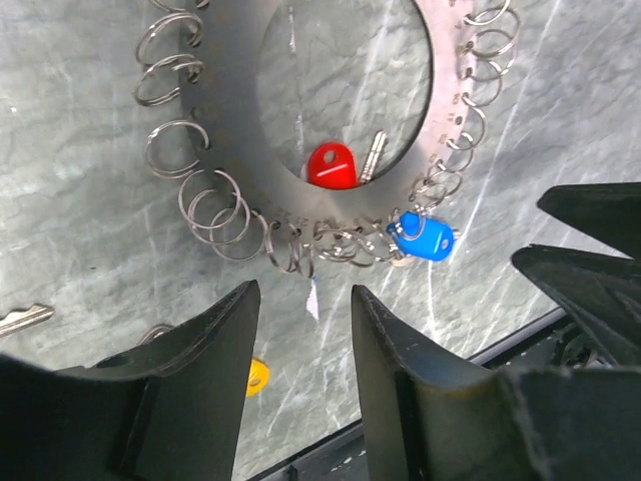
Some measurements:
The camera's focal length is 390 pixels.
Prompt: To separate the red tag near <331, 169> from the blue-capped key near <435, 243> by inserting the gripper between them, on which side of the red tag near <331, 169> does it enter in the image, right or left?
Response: right

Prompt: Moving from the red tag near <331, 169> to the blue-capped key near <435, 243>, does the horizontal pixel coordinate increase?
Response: yes

